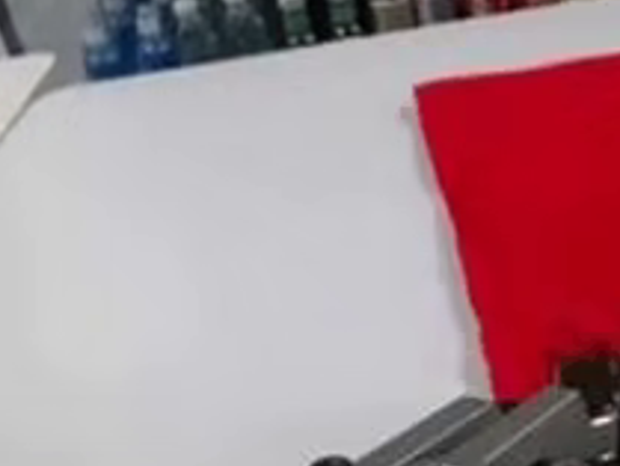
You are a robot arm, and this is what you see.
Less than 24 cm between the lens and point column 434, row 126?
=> no
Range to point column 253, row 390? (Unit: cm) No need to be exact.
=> 43
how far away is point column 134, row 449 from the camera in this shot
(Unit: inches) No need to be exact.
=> 17
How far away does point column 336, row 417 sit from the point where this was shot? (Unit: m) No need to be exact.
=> 0.40
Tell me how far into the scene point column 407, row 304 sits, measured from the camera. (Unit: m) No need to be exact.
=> 0.45
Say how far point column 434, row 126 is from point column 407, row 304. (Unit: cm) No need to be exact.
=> 14
